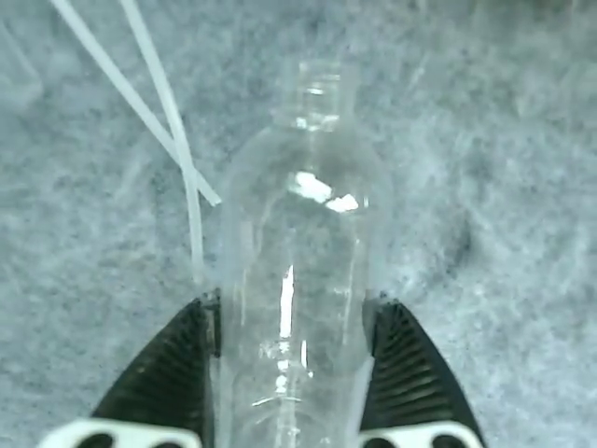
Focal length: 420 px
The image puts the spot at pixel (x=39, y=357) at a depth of 13.9 centimeters.
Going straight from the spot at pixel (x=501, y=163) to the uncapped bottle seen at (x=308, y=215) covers 5.6 centimeters.
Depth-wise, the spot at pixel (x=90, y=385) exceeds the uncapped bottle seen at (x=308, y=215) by 3.1 centimeters.
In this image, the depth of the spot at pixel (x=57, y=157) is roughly 11.9 centimeters.
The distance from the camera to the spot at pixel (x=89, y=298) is 13.2 centimeters.
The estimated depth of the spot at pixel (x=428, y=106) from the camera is 11.3 centimeters.
